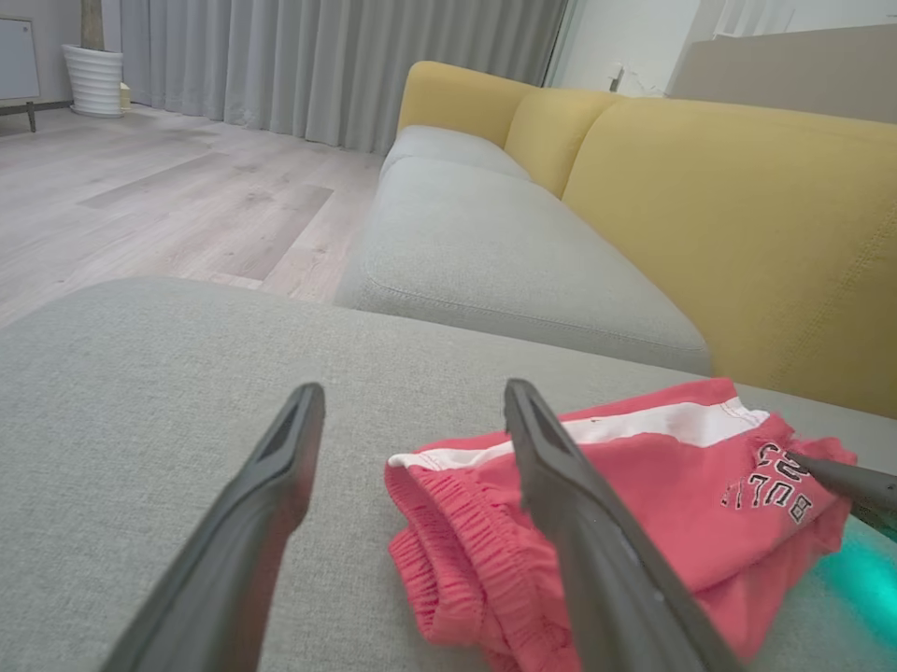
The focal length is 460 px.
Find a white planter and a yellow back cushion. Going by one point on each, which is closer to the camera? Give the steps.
White planter: pixel (93, 66), depth: about 255.1 cm
Yellow back cushion: pixel (811, 225), depth: about 58.9 cm
Comparison: 58.9 < 255.1
Answer: yellow back cushion
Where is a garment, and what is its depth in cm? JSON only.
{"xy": [741, 519], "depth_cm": 23.7}
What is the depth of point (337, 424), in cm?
28.7
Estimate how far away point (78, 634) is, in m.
0.17
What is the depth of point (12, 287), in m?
1.00
